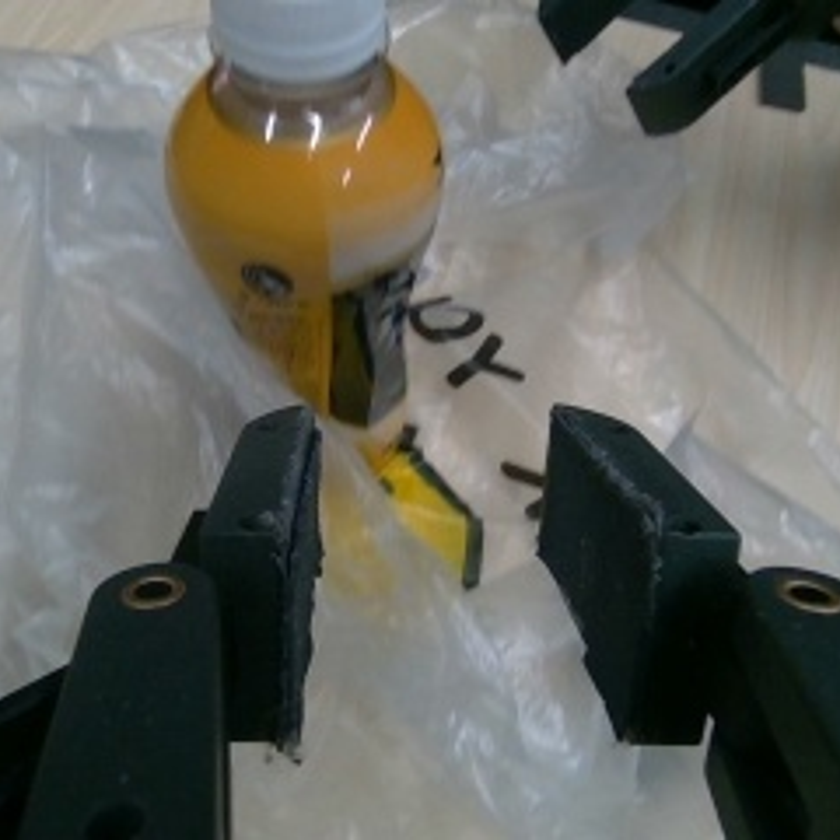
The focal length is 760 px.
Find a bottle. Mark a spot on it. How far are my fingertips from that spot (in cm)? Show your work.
Where the fingertips would meet: pixel (432, 470), depth ≈ 11.4 cm
Bottle: pixel (302, 145), depth ≈ 13.8 cm
Ahead = object depth - fingertip depth = 13.8 - 11.4 = 2.4 cm
Right of the fingertips ≈ -2.1 cm
Down from the fingertips ≈ -5.8 cm
Total distance = √(ahead² + right² + down²) = √(2.4² + (-2.1)² + (-5.8)²) = 6.6 cm
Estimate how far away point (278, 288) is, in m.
0.16
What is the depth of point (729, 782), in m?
0.07
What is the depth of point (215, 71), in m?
0.14
